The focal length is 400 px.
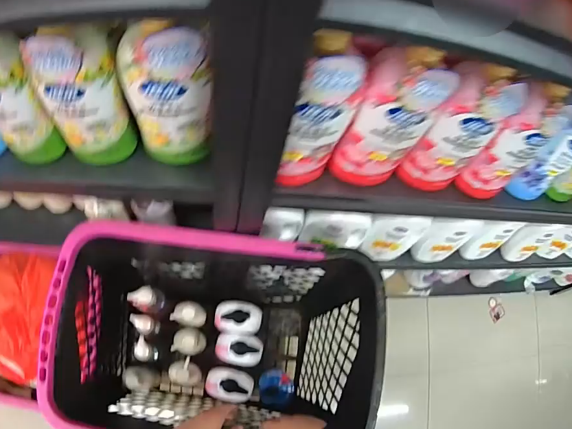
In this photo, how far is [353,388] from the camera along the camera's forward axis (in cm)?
68.8

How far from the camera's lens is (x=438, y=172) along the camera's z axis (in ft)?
1.762

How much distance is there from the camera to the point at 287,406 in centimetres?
87.1

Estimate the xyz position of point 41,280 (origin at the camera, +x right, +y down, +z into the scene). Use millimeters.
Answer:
(-493, 141, 697)

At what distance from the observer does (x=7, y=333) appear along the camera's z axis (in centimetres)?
60.4

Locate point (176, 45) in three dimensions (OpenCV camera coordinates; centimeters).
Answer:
(-9.5, -15.4, 32.9)

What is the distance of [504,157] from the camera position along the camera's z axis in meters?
0.497

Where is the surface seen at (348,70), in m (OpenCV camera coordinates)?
(0.061, -0.132, 0.351)

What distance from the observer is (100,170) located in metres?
0.538

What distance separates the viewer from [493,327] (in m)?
1.353

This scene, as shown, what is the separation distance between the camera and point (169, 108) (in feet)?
1.340

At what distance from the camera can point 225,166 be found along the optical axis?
46.8 cm

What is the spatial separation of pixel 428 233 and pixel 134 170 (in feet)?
1.904
